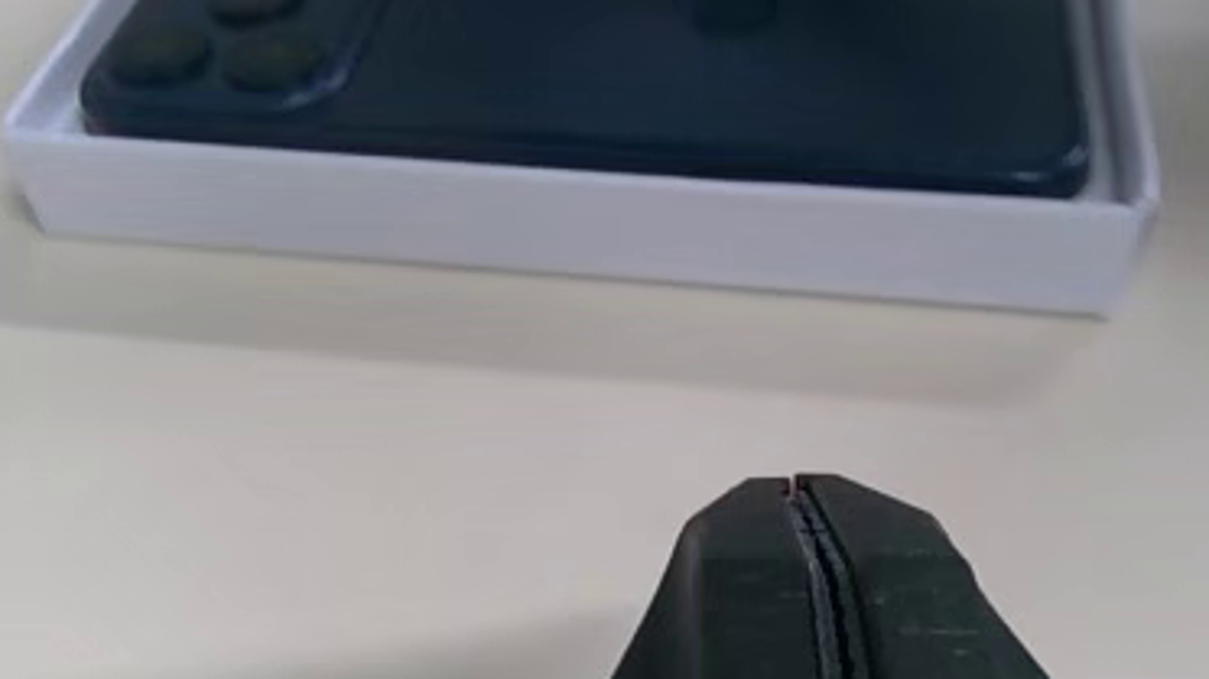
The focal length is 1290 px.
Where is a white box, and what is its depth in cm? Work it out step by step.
Pixel: (612, 225)
Edge pixels: (74, 27), (1146, 110)
Size in the image = √((1146 - 74)² + (110 - 27)²) = 1075 px
Real size ≈ 16.4 cm
Depth = focal length × real size / size in the image = 1290 × 16.4 / 1075 = 19.7 cm
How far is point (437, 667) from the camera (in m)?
0.146
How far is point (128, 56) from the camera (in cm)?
19.0
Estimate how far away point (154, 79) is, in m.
0.188
